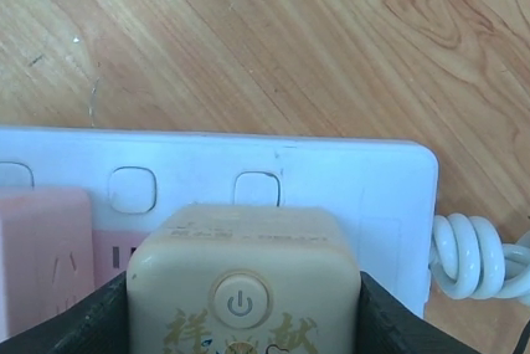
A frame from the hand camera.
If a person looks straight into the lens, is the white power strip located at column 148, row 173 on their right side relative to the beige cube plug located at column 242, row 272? yes
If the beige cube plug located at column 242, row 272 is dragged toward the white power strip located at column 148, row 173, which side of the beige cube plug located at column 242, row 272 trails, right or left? right
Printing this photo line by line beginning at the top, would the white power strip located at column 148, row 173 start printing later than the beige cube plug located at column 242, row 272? no
